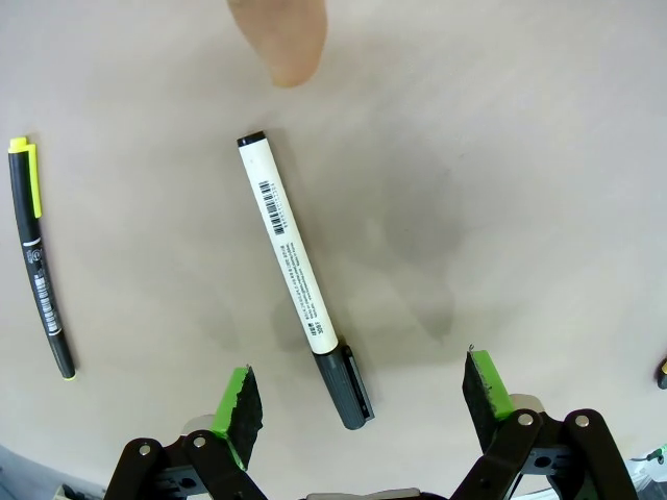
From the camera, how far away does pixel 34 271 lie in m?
0.14

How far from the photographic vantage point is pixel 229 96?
117mm

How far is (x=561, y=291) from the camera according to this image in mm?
145

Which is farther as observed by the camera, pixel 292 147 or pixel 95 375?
pixel 95 375

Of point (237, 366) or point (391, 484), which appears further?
point (391, 484)

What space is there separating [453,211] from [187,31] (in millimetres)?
115

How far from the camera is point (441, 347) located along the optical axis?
158 mm

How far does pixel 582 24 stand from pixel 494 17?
0.04 metres

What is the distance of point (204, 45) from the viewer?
10.9 cm

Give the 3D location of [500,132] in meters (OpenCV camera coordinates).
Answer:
(0.060, -0.043, 0.119)

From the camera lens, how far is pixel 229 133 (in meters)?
0.12

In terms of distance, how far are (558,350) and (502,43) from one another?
0.14m

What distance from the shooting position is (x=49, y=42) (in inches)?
4.12

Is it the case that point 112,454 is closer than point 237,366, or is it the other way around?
point 237,366

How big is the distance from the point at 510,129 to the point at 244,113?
0.305 ft

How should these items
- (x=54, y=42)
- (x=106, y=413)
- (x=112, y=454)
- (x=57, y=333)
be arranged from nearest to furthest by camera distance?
(x=54, y=42) < (x=57, y=333) < (x=106, y=413) < (x=112, y=454)

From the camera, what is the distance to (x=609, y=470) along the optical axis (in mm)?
61

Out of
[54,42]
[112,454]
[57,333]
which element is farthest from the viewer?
[112,454]

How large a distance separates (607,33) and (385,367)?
17.1cm

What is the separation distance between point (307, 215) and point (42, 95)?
0.12 metres

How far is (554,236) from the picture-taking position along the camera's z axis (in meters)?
0.14

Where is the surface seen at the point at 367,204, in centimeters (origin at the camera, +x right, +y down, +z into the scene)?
(1.3, -1.7, 13.2)

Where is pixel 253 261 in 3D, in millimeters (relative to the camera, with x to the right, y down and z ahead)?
(-30, 3, 143)
